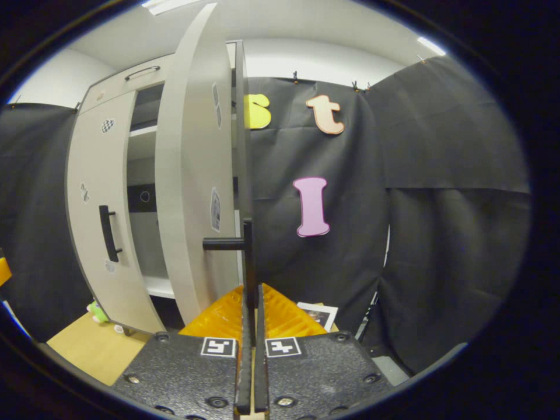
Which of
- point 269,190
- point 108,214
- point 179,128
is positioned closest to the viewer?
point 179,128

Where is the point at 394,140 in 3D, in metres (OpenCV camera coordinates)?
(0.595, -0.392, 0.765)

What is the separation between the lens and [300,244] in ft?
2.945

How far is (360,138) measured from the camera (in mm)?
879

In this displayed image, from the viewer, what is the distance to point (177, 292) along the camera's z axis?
0.292 feet

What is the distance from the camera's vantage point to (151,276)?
0.470 meters

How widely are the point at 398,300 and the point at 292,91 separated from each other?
144.1 centimetres

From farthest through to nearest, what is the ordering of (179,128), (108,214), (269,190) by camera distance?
(269,190)
(108,214)
(179,128)

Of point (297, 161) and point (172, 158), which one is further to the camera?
point (297, 161)

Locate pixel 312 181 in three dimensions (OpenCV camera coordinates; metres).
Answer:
(0.158, -0.151, 0.868)

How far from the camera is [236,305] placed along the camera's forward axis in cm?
10.0

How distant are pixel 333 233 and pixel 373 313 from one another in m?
0.816

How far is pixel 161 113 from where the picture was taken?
0.242 feet

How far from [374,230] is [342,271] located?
0.302 m

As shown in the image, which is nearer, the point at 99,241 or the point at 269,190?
the point at 99,241

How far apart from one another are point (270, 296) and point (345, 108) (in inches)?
43.47

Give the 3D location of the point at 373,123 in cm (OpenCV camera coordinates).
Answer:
(55.0, -54.7, 86.1)

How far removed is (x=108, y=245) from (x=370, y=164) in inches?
43.44

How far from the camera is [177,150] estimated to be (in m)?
0.079

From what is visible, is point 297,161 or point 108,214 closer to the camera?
point 108,214

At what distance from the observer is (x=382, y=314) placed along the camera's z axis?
919mm

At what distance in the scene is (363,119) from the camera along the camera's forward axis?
868 millimetres

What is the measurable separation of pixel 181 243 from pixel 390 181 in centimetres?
100.1
